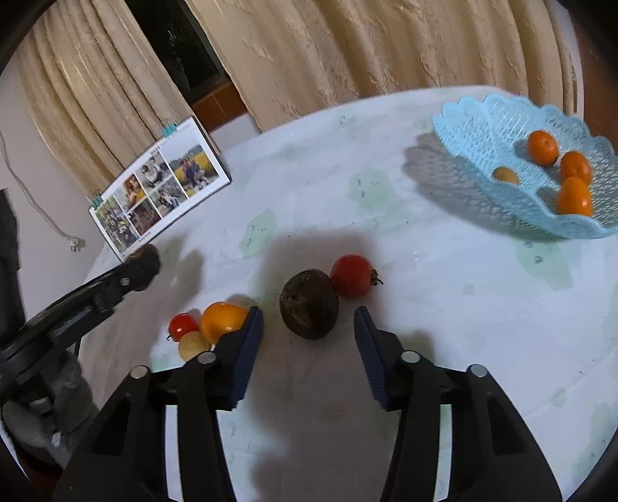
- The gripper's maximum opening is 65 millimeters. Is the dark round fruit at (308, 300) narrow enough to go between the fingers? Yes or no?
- yes
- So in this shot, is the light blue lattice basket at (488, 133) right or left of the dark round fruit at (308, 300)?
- right
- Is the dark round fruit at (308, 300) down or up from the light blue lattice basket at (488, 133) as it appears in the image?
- down
